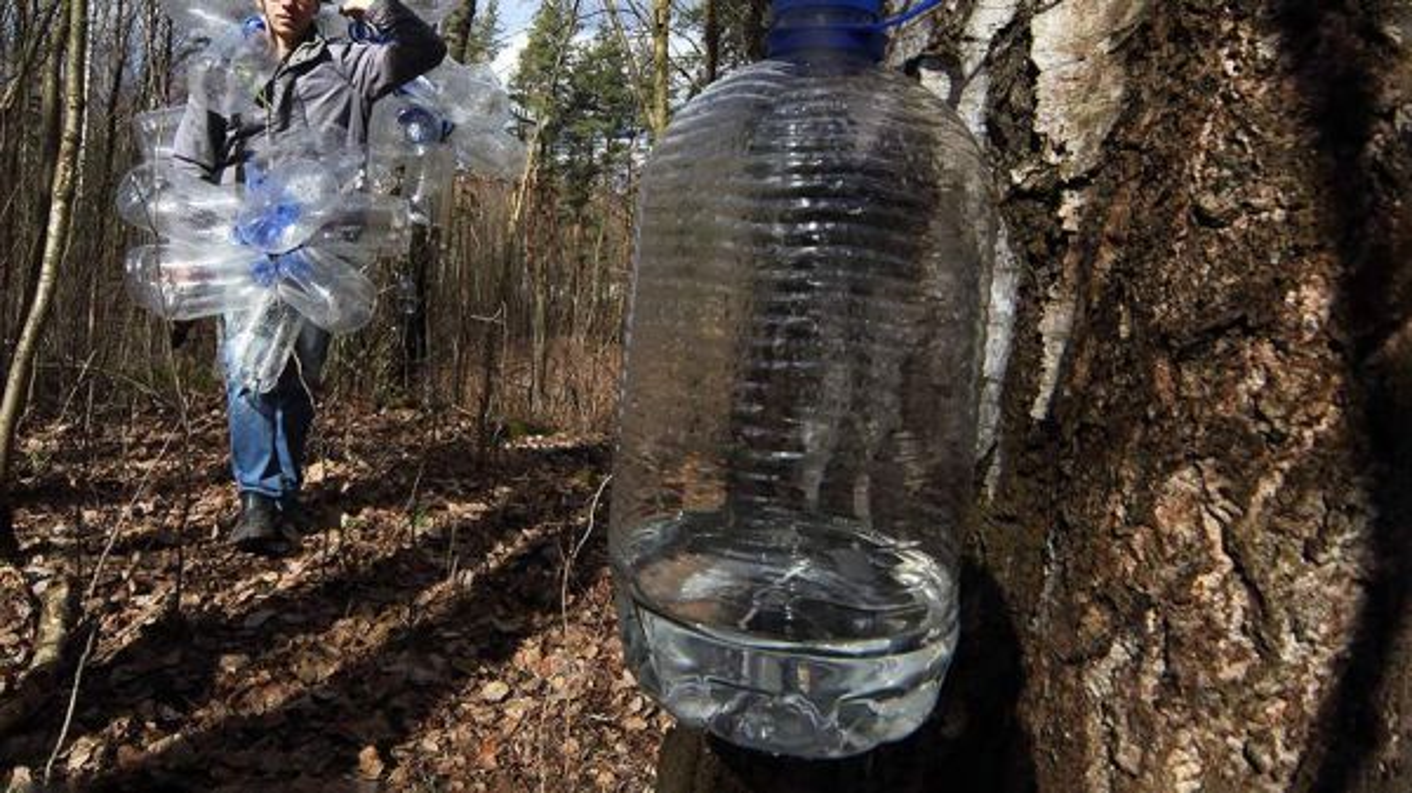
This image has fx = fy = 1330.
distance from camera to the blue jeans? 3.82 m
distance from camera to the spot at <716, 151>? 1.82 m
distance from camera to the bundle of empty plastic bottles at pixel <257, 245>? 3.63 m
distance from camera to the spot at <300, 318>? 3.75 m
distance from camera to the spot at <1194, 245>? 1.57 m
distance from camera to the spot at <1366, 537>? 1.53 m
